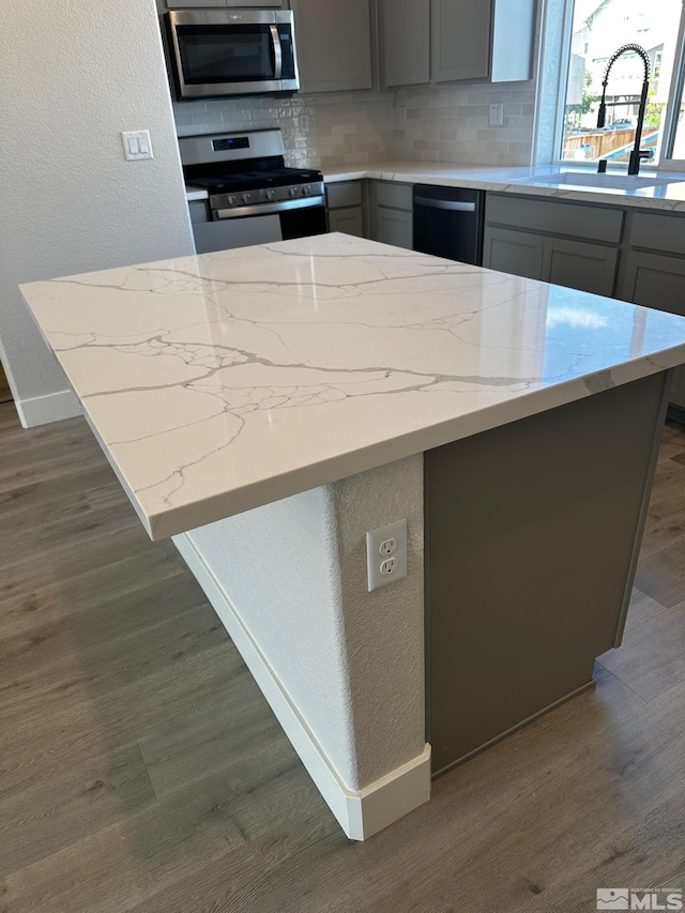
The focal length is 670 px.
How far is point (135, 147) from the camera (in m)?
3.000
